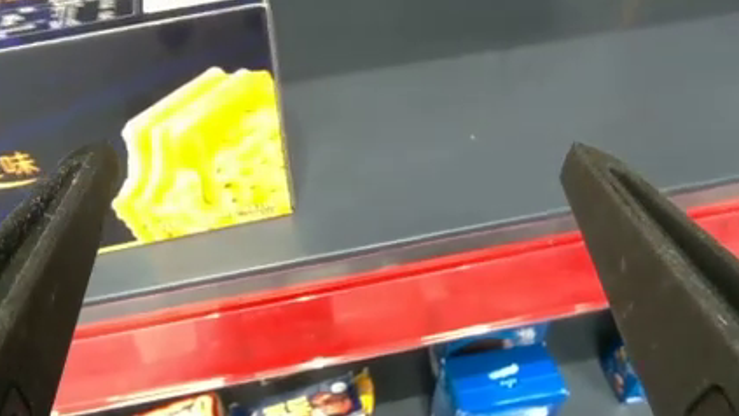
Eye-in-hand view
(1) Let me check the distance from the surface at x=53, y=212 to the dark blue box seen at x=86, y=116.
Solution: 10.2 cm
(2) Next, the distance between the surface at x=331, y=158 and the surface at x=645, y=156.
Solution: 13.7 cm
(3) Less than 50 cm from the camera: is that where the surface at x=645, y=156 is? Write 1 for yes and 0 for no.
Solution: 1
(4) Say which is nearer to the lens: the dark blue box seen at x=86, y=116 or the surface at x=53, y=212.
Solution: the surface at x=53, y=212
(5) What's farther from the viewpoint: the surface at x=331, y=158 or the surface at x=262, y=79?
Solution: the surface at x=331, y=158
